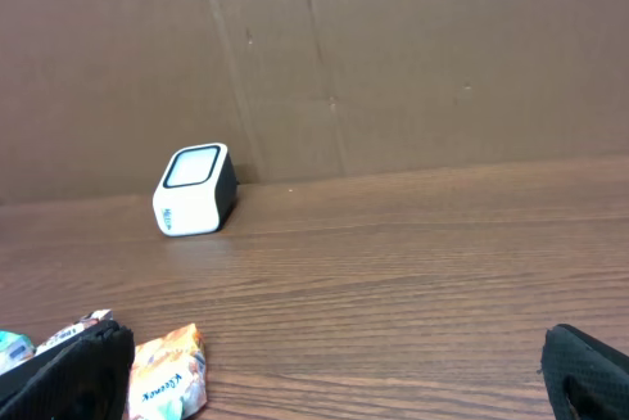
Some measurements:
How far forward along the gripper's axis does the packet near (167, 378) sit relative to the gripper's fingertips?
14.4 centimeters

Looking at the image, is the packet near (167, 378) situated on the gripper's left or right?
left

